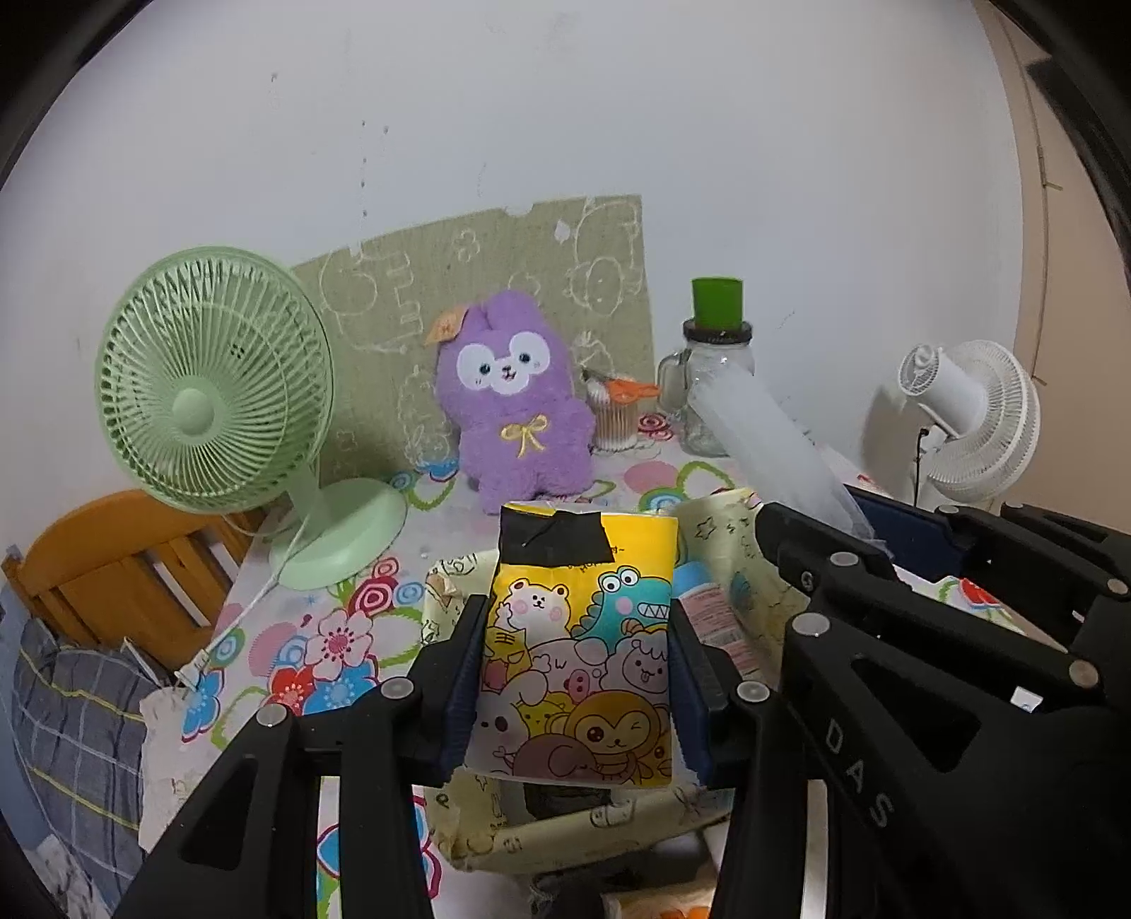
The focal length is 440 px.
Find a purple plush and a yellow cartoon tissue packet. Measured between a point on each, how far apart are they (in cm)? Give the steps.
Purple plush: at (504, 375), depth ≈ 39.7 cm
Yellow cartoon tissue packet: at (575, 706), depth ≈ 9.0 cm
Gap across the image ≈ 17.2 cm
Depth gap = 39.7 − 9.0 = 30.7 cm
Straight-line distance = √(gap across the image² + depth gap²) = √(17.2² + 30.7²) = 35.2 cm
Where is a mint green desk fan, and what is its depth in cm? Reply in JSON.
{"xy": [213, 375], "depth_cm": 21.2}
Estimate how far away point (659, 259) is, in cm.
45.8
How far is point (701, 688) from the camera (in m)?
0.075
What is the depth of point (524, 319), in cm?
42.2
